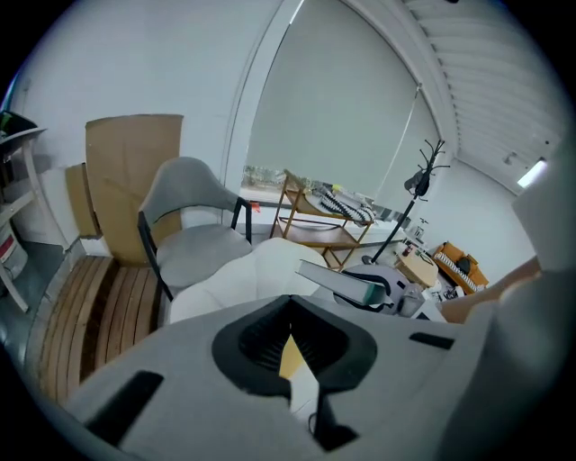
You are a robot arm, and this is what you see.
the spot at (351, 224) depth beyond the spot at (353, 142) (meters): 0.483
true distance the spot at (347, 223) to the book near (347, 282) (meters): 1.485
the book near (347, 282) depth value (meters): 0.196
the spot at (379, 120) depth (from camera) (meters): 1.008
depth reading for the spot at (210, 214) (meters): 0.838
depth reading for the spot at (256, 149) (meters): 0.879
